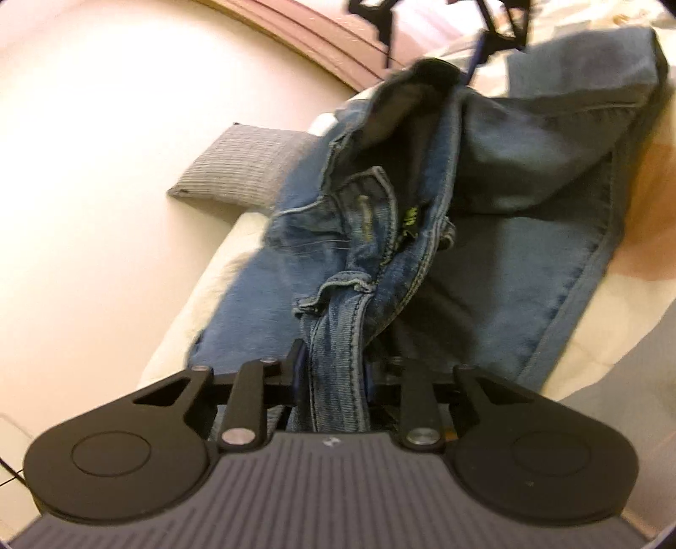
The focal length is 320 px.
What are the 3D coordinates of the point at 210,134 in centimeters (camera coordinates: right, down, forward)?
(-48.1, -52.5, 109.5)

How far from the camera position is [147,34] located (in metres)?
1.099

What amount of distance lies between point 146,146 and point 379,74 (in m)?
1.271

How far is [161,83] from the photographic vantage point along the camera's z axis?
1.063m

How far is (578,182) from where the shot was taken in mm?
164

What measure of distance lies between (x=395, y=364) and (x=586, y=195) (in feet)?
0.616

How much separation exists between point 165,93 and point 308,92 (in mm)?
740

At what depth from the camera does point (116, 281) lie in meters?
0.761

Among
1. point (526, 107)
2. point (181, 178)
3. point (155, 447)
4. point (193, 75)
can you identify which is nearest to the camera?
point (155, 447)

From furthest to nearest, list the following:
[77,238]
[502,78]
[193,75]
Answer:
[193,75], [77,238], [502,78]

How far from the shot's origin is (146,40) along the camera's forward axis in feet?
3.567

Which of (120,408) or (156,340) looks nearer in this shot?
(120,408)

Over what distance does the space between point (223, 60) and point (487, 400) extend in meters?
1.730

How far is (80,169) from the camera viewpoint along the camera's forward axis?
79.2 cm

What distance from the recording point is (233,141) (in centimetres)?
97.0

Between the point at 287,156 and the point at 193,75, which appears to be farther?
the point at 193,75

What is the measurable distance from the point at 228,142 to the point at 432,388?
1.075 metres

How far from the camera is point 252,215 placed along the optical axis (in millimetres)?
894

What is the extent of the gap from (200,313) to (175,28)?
1.642 meters

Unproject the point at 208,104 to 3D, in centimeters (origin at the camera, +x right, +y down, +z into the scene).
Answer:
(-52.9, -69.9, 114.1)

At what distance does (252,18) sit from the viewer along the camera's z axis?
1358mm

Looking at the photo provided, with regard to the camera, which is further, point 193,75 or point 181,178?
point 193,75

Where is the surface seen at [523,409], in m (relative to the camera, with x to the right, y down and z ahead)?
(0.047, 0.035, 0.061)
